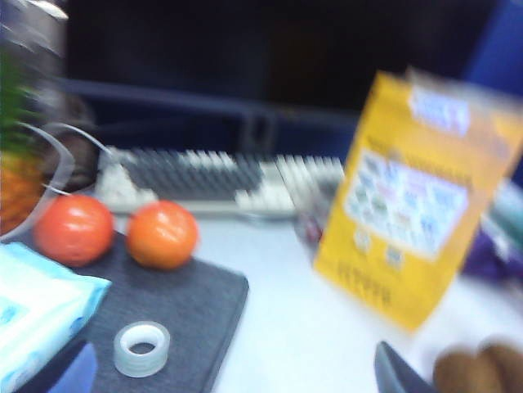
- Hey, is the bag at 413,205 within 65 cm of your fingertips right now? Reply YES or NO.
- YES
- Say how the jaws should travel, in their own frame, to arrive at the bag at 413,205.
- right by 16.1 cm, then down by 12.1 cm, then forward by 27.9 cm
